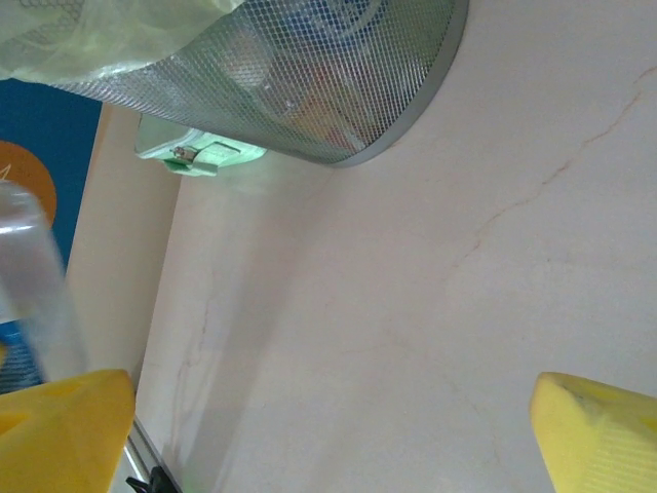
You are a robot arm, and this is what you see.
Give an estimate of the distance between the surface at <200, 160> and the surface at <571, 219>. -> About 404mm
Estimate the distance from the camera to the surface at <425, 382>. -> About 263mm
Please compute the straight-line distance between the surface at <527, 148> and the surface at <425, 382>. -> About 159mm
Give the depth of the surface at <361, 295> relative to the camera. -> About 319mm
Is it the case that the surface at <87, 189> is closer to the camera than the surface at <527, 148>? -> No
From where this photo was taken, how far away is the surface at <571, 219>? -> About 214mm
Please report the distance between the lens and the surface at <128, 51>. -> About 196mm
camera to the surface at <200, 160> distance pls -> About 487mm
